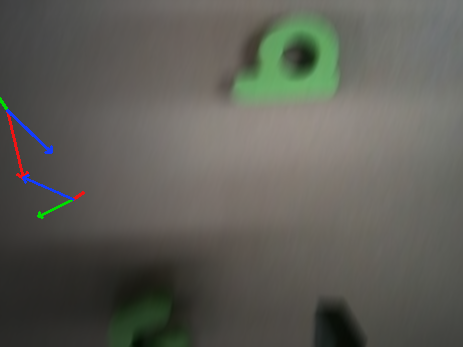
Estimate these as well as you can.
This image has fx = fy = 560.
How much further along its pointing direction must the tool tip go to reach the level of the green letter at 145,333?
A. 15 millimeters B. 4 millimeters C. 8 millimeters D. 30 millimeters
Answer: D. 30 millimeters
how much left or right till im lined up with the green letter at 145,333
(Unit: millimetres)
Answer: 4 millimeters to the left
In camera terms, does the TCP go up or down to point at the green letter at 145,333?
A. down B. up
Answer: A. down
